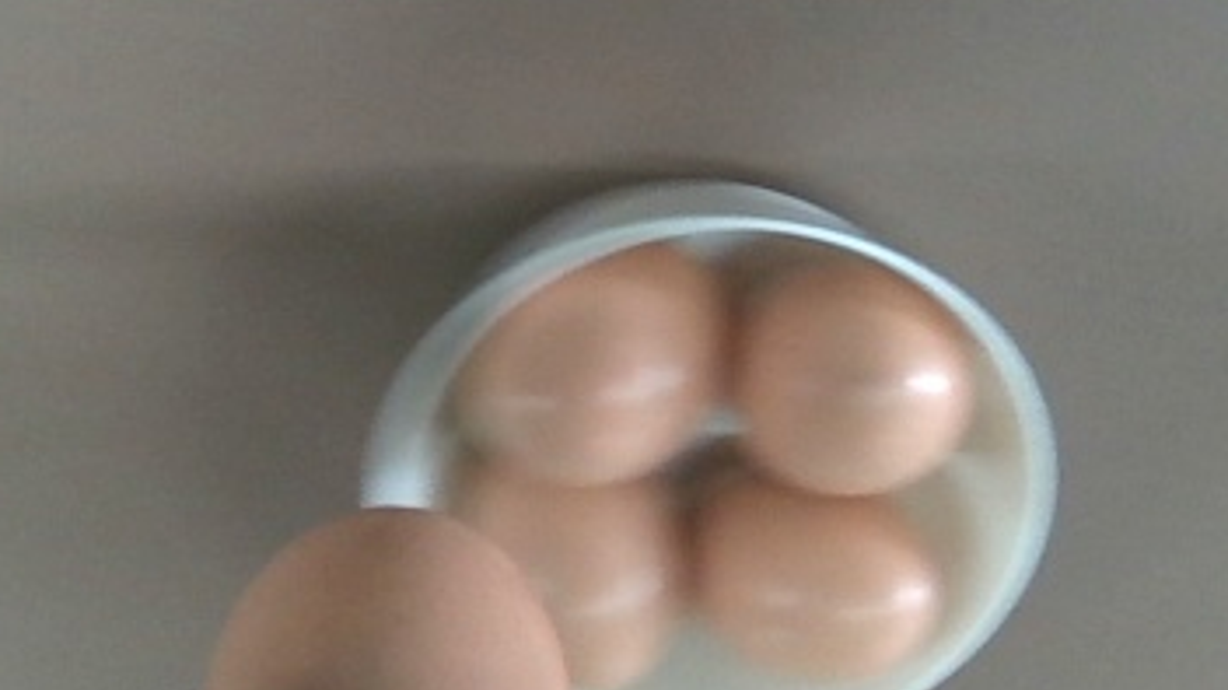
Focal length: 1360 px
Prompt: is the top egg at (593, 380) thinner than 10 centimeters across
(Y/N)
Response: Y

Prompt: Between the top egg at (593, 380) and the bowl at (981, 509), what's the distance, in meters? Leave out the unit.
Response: 0.082

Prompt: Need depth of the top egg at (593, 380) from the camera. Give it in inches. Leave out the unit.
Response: 8.5

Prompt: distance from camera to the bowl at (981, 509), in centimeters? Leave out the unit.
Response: 24.4

